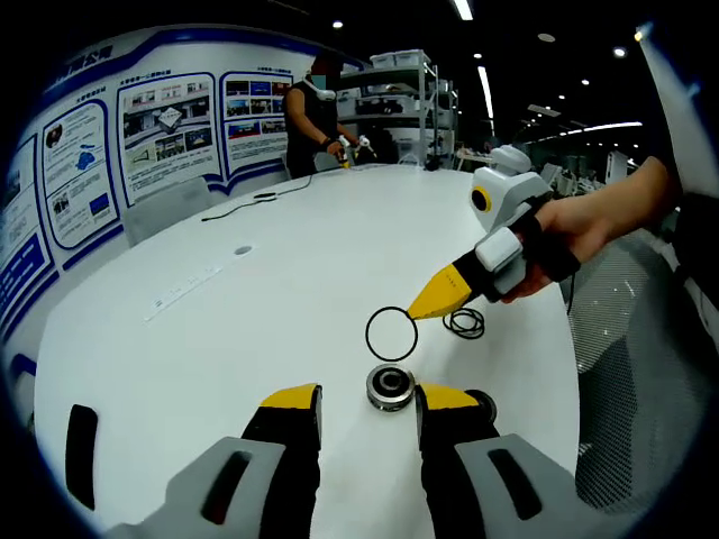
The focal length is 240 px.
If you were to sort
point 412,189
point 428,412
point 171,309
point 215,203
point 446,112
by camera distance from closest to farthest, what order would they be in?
point 428,412
point 171,309
point 412,189
point 215,203
point 446,112

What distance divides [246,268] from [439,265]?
0.34 metres

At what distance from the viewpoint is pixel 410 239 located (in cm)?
47.3

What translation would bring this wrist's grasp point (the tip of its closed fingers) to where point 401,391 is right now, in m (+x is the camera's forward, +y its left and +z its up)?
(0.065, -0.026, -0.037)

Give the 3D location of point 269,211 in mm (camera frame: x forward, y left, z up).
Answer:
(701, 311, 206)

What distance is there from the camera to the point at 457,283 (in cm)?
16.0

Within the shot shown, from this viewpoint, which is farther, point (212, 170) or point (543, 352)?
point (212, 170)

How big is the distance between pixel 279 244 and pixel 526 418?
504mm

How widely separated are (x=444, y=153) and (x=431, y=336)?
3.70 metres

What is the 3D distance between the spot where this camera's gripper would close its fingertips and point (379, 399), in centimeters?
7.2

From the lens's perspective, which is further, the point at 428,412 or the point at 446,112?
the point at 446,112

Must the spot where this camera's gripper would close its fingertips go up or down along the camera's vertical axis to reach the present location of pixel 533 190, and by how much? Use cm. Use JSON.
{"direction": "up", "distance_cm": 13.4}

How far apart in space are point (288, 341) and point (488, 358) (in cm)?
22.2

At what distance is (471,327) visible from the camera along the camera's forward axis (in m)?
0.26

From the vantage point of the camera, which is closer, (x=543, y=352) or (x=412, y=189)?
(x=543, y=352)

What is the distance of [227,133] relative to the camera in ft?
5.31

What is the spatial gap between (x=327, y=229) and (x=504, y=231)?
43.3 centimetres

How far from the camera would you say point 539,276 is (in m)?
0.18

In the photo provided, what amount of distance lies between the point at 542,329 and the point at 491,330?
0.08 m

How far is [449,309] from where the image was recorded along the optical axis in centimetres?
16.5

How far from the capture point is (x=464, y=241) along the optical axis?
1.513ft

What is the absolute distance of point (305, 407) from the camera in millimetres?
85

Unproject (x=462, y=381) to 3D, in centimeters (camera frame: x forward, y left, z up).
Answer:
(20.2, -9.3, -10.2)

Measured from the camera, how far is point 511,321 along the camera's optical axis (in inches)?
10.38

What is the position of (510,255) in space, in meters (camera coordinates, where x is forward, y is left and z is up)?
(0.145, -0.101, 0.014)

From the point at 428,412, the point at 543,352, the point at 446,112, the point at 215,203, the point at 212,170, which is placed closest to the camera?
the point at 428,412

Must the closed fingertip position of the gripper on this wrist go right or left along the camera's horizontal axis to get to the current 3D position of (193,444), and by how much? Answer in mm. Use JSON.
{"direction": "left", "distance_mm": 162}
